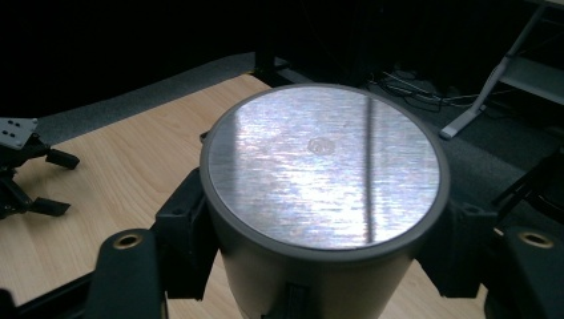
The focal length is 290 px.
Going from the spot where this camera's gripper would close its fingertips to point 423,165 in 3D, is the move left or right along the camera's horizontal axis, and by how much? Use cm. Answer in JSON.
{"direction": "right", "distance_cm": 2.6}

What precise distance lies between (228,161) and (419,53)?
7.625ft

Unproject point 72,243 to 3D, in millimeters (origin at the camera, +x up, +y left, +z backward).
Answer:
(-112, 279, -383)

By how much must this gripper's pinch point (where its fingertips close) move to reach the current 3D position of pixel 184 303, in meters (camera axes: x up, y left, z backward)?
(-0.161, 0.123, -0.227)

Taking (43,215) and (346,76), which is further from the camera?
(346,76)

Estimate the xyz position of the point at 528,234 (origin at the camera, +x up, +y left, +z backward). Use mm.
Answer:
(-16, -54, -63)

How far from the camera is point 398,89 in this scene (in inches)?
76.23

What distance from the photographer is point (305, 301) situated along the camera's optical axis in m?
0.062

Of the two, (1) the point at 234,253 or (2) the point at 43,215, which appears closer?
(1) the point at 234,253

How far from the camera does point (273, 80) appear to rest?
1.792m

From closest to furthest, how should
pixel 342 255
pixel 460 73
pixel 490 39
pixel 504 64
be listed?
1. pixel 342 255
2. pixel 504 64
3. pixel 490 39
4. pixel 460 73

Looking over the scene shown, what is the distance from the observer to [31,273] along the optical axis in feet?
1.157

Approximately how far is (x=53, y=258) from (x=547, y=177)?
116.6 centimetres

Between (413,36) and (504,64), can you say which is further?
(413,36)

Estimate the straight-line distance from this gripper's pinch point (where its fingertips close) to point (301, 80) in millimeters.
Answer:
1869

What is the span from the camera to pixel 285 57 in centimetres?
191.0

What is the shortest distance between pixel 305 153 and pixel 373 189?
18mm

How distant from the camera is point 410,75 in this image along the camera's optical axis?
209.7cm

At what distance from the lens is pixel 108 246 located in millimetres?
63

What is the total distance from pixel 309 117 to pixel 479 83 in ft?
7.256

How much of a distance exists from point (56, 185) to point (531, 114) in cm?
232.8

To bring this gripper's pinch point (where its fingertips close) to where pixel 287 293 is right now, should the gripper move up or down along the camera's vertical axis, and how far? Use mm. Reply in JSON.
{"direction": "down", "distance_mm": 20}

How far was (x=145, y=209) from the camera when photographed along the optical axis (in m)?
0.429

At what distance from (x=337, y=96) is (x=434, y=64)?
2259mm

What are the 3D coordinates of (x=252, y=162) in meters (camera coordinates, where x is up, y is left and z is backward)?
(-0.001, 0.007, -0.069)

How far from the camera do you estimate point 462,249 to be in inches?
2.70

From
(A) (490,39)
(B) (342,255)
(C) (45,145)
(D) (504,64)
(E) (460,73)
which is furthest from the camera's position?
(E) (460,73)
